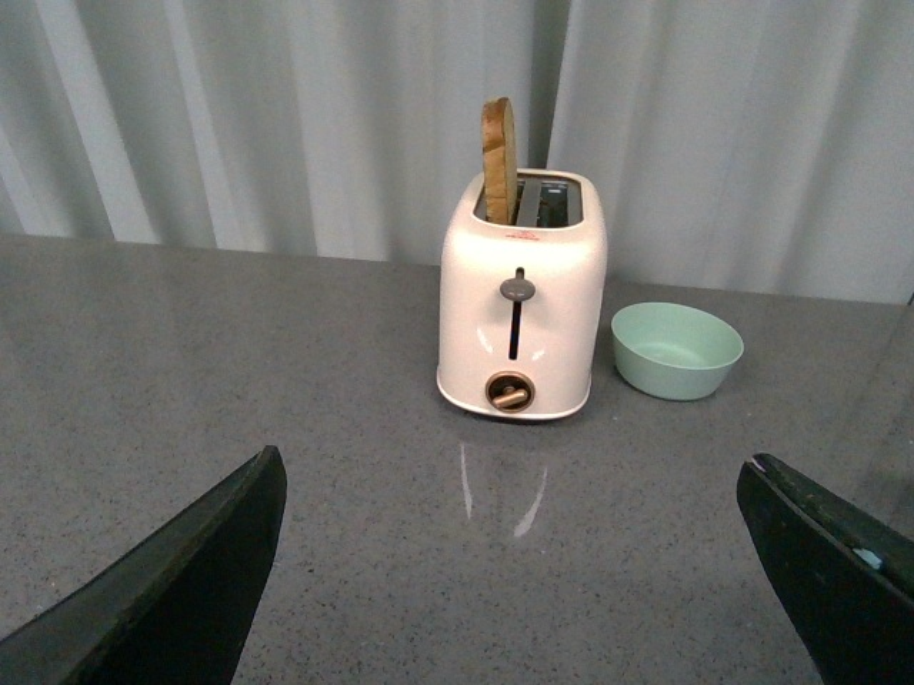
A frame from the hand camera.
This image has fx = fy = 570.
For this frame, decide whether the end effector is aligned with the toaster to within 0.05 meters. Return a boolean. false
What is the depth gap between the gripper fingertips and the toaster, along the approach direction only? 0.281 meters
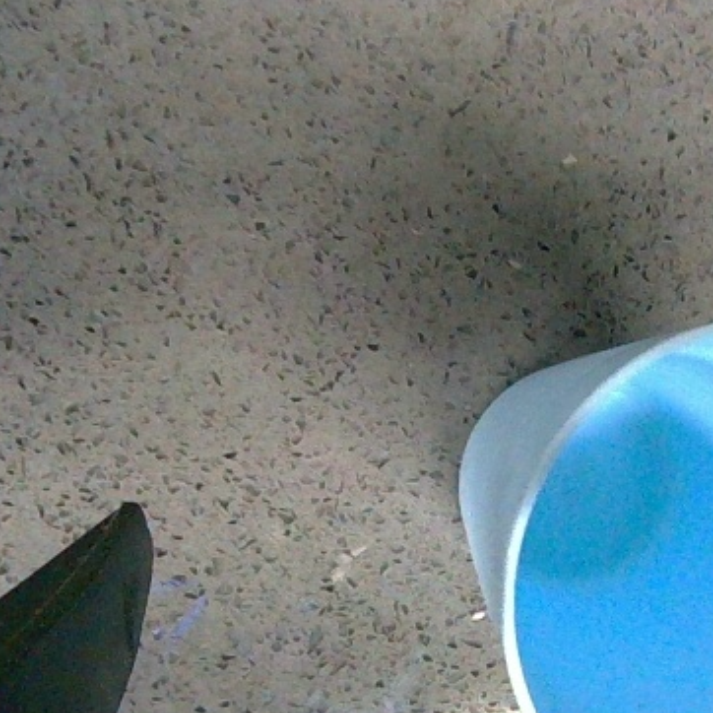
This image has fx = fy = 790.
What is the depth gap between the gripper fingertips and the cup, along the approach direction only? 0.072 meters
